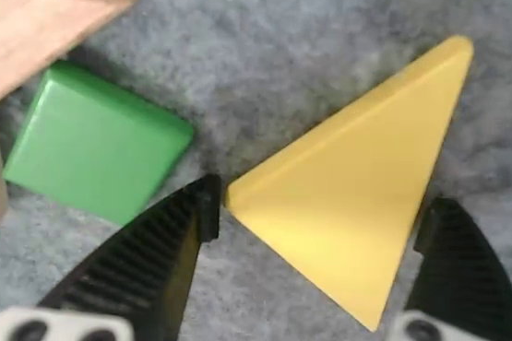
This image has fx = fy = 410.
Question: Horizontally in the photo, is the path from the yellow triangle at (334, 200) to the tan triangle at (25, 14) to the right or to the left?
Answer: left

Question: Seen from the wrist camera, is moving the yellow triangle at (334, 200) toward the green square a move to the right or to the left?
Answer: left

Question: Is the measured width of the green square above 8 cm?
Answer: nope

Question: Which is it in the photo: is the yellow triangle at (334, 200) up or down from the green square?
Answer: down

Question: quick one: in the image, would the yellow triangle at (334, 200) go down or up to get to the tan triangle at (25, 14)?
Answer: up

